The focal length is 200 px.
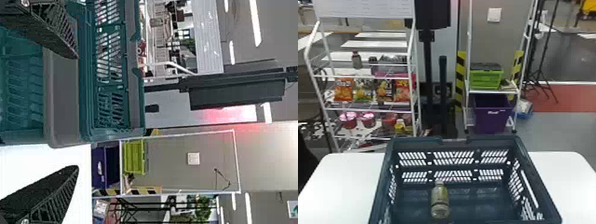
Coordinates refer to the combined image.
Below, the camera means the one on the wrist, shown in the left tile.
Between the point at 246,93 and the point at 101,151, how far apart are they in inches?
51.86

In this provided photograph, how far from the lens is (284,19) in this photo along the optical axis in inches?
115.61

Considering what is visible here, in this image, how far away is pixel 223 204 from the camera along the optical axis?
3541 millimetres

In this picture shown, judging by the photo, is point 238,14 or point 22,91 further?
point 238,14

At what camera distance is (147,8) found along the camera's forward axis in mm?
1617

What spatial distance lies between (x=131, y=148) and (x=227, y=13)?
6.065 metres

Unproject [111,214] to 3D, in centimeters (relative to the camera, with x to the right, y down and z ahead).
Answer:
(-50.0, 135.9, 271.7)

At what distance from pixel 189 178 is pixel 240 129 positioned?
0.766 metres

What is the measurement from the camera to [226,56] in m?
6.573

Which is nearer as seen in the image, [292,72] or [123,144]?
[292,72]

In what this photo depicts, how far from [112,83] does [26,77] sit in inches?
11.27

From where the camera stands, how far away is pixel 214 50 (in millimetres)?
1543

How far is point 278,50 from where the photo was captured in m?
3.194

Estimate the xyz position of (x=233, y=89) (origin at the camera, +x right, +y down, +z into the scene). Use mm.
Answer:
(642, -174, 1502)

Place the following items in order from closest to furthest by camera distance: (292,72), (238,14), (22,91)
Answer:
(22,91)
(292,72)
(238,14)

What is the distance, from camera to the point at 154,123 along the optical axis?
2.324m

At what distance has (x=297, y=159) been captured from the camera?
1954 mm
